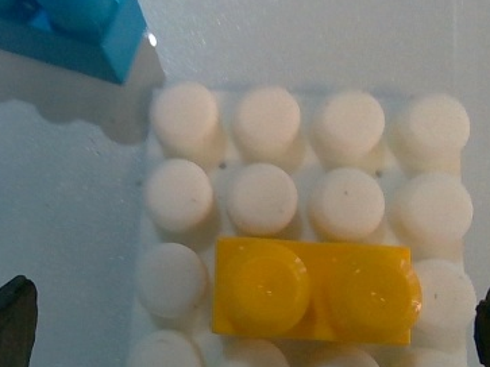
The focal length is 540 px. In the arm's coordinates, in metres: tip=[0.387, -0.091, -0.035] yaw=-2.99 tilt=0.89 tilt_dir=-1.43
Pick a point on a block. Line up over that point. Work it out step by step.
Block: pixel (315, 289)
Going straight down, the gripper lands at: (224, 335)
Gap right in the image ≈ 0.026 m
Gap up in the image ≈ 0.013 m
Image right, in the arm's axes = (cos(yaw), sin(yaw)) = (cos(-2.99), sin(-2.99)) = (-0.989, -0.151)
Image up, in the arm's axes = (-sin(yaw), cos(yaw)) = (0.151, -0.989)
Move = gap right × image right + gap up × image up = 0.026 × (-0.989, -0.151) + 0.013 × (0.151, -0.989) = (-0.024, -0.017) m
Target = tip + move = (0.387, -0.091) + (-0.024, -0.017) = (0.363, -0.108) m
Length of the move = √((-0.024)² + (-0.017)²) = 0.029 m
Lined up to begin with (within 0.02 m)? 0.029 ≥ 0.02, so no
